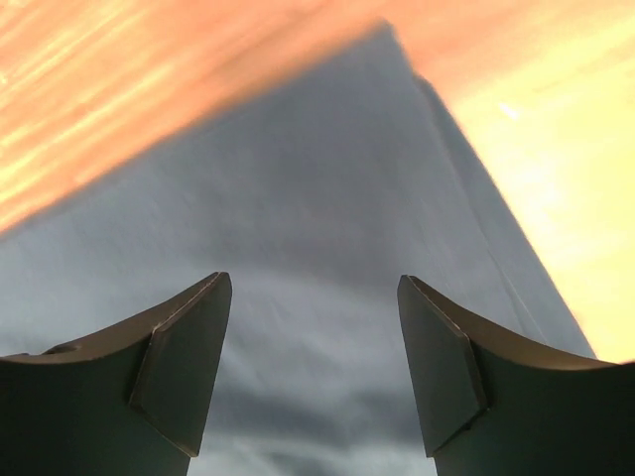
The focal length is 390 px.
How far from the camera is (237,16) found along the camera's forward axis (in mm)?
146

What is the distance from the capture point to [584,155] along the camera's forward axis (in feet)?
0.49

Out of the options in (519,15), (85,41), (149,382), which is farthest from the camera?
(85,41)

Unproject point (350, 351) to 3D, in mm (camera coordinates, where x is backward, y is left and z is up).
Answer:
(-193, -16, -57)

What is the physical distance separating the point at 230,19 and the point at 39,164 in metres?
0.11

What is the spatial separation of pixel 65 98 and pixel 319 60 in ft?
0.36

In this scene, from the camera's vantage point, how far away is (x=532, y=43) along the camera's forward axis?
137mm

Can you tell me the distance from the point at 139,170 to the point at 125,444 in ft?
0.43

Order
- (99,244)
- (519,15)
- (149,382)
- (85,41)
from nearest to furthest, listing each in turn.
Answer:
1. (149,382)
2. (519,15)
3. (85,41)
4. (99,244)

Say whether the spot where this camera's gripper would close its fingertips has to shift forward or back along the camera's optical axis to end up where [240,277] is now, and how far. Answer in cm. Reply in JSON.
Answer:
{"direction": "forward", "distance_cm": 3.7}

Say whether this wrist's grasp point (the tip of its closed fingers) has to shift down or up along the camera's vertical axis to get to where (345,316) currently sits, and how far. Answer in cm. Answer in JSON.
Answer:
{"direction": "down", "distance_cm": 2.0}

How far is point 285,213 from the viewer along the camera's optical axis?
0.17 meters

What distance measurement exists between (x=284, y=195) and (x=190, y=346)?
83 mm

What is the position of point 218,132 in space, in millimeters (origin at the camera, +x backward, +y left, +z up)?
(-163, 42, 44)

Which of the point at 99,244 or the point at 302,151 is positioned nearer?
the point at 302,151

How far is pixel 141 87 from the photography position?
160 millimetres

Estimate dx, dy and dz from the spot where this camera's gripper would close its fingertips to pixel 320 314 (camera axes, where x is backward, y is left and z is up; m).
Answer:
(-0.038, -0.004, -0.019)

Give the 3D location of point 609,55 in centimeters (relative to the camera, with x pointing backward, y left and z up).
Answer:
(-13.6, -10.3, 6.4)

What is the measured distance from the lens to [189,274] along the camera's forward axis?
0.622 ft

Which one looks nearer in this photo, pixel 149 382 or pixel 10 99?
pixel 149 382

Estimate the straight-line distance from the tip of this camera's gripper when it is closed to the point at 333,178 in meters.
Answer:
0.05

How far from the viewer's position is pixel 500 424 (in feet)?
0.22

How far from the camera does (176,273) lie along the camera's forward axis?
0.625 ft

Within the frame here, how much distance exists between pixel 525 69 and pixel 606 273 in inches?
3.64

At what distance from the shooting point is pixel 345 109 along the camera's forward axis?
0.15m
